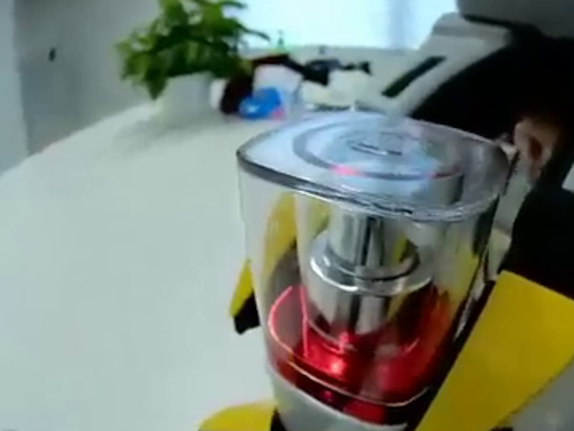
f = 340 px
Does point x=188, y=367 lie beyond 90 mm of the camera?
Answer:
Yep.
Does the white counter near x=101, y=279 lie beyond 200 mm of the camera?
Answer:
Yep.
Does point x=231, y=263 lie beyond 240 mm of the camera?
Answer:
Yep.
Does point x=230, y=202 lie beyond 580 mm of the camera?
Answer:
Nope.
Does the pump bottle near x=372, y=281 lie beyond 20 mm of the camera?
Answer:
Yep.
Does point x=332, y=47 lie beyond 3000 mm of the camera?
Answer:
Nope.
